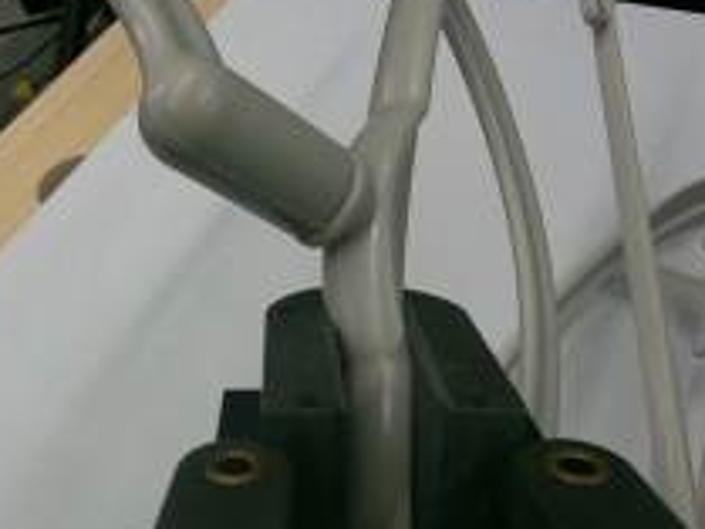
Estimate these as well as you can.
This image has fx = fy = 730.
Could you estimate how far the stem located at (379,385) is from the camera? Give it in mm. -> It's 86 mm away.
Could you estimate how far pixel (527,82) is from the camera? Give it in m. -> It's 0.442 m away.
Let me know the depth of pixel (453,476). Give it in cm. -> 7.4 cm.
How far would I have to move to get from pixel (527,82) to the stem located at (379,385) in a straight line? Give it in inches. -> Somewhere around 15.3 in.
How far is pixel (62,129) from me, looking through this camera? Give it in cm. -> 48.0 cm, roughly.
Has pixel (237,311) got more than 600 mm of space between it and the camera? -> No.
